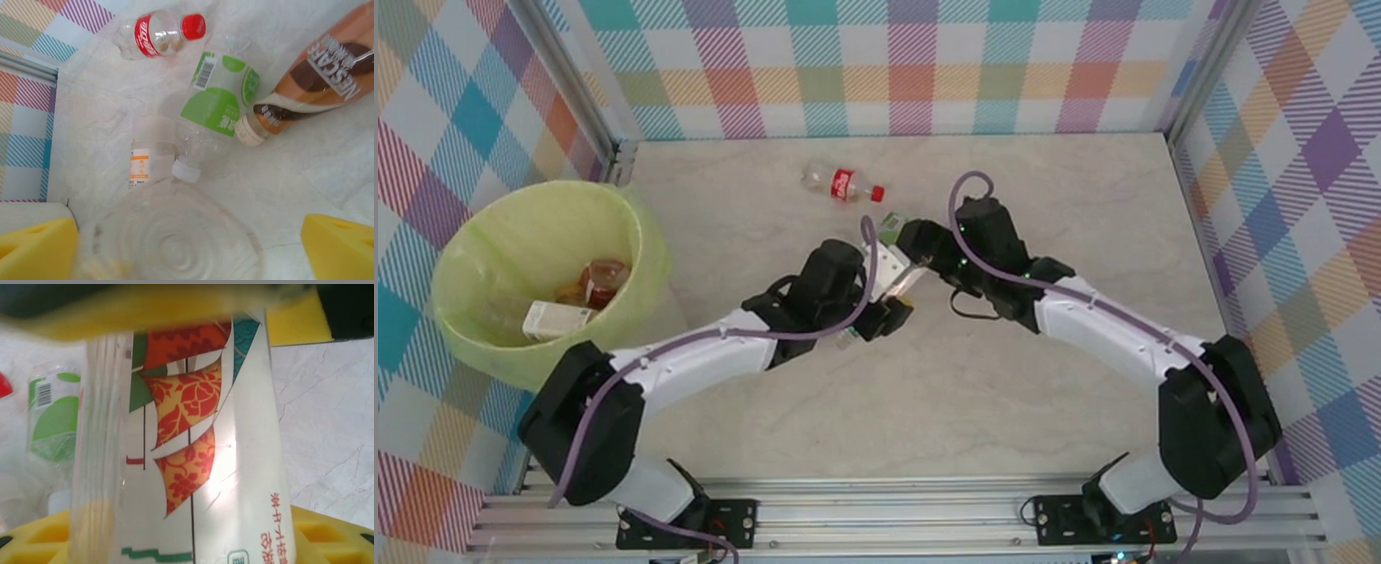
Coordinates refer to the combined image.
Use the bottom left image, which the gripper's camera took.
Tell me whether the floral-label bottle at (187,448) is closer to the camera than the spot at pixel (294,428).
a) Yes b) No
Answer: a
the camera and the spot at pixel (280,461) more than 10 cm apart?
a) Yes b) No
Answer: b
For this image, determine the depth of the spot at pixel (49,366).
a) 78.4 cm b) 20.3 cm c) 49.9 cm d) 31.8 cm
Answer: d
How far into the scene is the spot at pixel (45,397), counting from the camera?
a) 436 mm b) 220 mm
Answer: b
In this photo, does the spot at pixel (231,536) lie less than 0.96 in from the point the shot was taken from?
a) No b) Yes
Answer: a
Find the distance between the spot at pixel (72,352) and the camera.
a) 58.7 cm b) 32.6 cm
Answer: b
